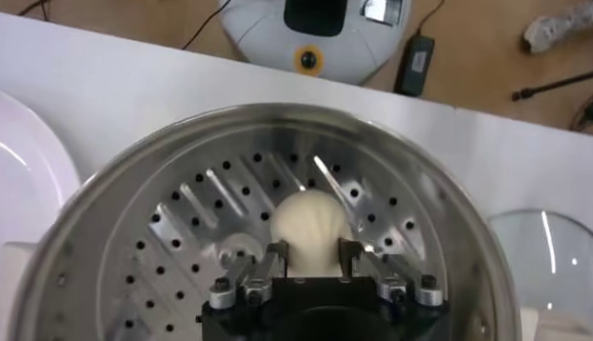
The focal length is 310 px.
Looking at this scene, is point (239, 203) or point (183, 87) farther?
point (183, 87)

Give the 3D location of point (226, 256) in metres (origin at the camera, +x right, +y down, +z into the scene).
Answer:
(-0.055, 0.068, 0.245)

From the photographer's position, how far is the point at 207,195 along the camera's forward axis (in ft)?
0.792

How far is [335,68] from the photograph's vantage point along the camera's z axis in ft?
2.974

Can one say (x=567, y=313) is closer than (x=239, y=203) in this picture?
No

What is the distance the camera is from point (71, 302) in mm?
209

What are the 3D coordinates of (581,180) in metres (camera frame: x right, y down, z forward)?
(0.395, 0.014, 0.425)

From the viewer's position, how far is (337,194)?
0.813 ft

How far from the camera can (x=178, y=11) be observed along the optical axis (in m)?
1.095

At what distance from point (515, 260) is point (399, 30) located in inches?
29.77

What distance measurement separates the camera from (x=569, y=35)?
3.804 feet

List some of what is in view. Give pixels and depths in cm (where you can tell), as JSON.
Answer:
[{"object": "perforated tray", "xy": [180, 252], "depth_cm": 24.3}, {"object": "baozi", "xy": [312, 227]}]

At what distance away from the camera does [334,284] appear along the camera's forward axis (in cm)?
15.6

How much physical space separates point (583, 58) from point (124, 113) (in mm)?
1615

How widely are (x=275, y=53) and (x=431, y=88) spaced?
631 mm

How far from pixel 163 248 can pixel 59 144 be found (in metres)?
0.213

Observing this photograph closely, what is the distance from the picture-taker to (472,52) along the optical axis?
1.178 meters

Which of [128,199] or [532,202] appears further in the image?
[532,202]
